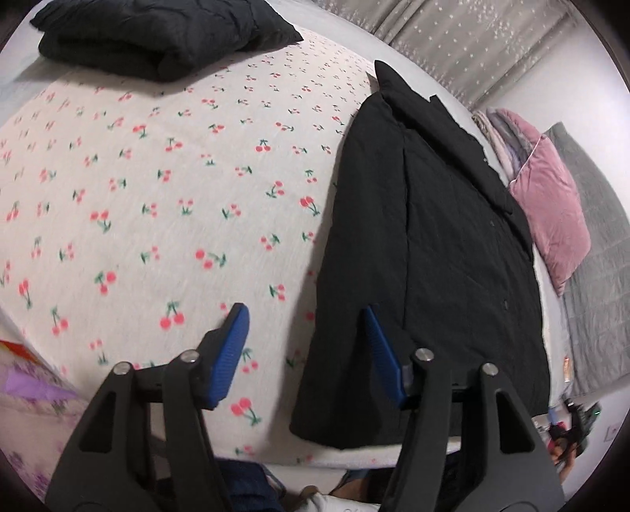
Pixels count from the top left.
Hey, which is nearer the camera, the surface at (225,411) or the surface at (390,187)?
That would be the surface at (225,411).
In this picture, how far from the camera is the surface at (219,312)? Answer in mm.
Maybe 122 millimetres.
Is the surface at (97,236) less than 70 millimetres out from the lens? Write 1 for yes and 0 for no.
0
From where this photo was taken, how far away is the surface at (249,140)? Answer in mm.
Looks like 174 millimetres.
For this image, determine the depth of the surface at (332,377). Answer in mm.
Maybe 109 millimetres.
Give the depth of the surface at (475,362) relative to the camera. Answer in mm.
Close to 184 millimetres.
